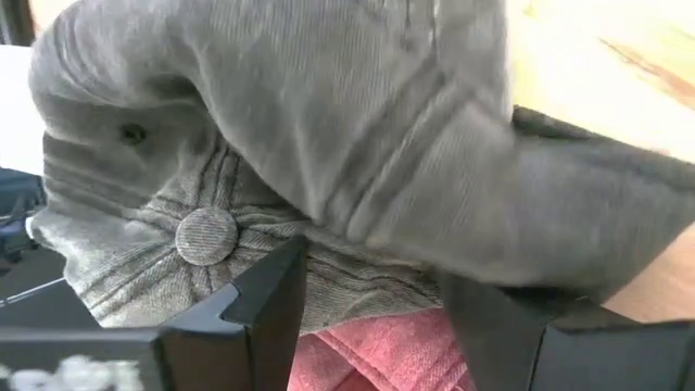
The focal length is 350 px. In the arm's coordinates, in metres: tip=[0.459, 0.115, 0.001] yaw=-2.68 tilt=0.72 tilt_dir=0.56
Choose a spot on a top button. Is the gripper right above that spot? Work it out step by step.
Top button: pixel (206, 236)
Going straight down, the gripper lands at: (380, 256)
Gap right in the image: about -0.037 m
Gap up in the image: about 0.008 m
Image right, in the arm's axes = (cos(yaw), sin(yaw)) = (cos(-2.68), sin(-2.68)) = (-0.895, -0.445)
Image up, in the arm's axes = (-sin(yaw), cos(yaw)) = (0.445, -0.895)
Move = gap right * image right + gap up * image up = -0.037 * (-0.895, -0.445) + 0.008 * (0.445, -0.895) = (0.037, 0.009) m
New position = tip + move = (0.459, 0.115) + (0.037, 0.009) = (0.496, 0.124) m
Length of the move = sqrt(0.037^2 + 0.009^2) = 0.038 m
Lined up (within 0.02 m)? 0.038 >= 0.02, so no
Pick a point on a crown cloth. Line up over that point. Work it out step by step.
Crown cloth: pixel (358, 276)
Going straight down, the gripper lands at: (380, 256)
Gap right in the image: about 0.003 m
Gap up in the image: about 0.001 m
Image right, in the arm's axes = (cos(yaw), sin(yaw)) = (cos(-2.68), sin(-2.68)) = (-0.895, -0.445)
Image up, in the arm's axes = (-sin(yaw), cos(yaw)) = (0.445, -0.895)
Move = gap right * image right + gap up * image up = 0.003 * (-0.895, -0.445) + 0.001 * (0.445, -0.895) = (-0.002, -0.002) m
New position = tip + move = (0.459, 0.115) + (-0.002, -0.002) = (0.457, 0.113) m
Length of the move = sqrt((-0.002)^2 + (-0.002)^2) = 0.003 m
Already lined up (within 0.02 m)? 0.003 < 0.02, so yes
